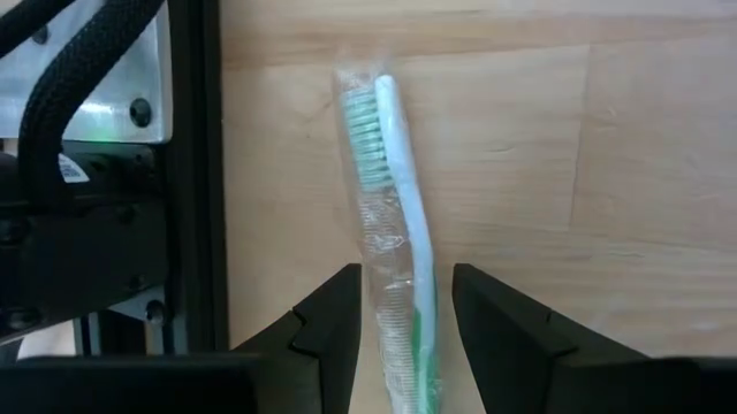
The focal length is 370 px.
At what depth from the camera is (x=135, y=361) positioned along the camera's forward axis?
0.117 ft

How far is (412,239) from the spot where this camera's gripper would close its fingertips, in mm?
11

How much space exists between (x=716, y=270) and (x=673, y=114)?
37 millimetres

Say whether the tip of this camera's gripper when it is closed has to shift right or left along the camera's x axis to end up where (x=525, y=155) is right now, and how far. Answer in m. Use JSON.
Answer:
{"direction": "right", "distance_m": 0.031}

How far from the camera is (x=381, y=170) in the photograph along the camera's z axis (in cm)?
11.5

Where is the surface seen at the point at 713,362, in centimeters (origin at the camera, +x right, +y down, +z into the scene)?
(3.2, 1.4, 3.5)

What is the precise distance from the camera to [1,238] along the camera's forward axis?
0.083 metres

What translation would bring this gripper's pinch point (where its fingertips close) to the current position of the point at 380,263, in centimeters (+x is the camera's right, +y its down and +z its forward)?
(-0.7, -0.2, 1.3)

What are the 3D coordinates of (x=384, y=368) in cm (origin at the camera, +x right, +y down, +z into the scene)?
(0.4, 5.3, 12.6)

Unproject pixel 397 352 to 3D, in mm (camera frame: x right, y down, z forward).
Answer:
(9, 47, 122)

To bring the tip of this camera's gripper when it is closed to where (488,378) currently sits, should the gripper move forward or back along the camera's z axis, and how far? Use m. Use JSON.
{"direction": "back", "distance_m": 0.029}

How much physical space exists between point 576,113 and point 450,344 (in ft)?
0.250

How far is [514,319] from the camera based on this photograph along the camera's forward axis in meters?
0.070

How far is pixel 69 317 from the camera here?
3.67 inches

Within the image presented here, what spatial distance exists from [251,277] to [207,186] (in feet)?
0.134

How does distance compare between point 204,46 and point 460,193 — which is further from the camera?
point 204,46

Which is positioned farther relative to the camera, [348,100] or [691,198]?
[348,100]

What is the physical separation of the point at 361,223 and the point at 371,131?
0.099ft

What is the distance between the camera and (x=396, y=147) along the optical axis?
0.109 m

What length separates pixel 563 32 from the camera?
92mm

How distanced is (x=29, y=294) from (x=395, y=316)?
97mm

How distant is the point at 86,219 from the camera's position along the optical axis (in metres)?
0.095

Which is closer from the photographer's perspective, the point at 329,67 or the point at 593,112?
the point at 593,112

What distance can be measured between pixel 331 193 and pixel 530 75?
70mm

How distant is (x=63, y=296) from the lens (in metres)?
0.094
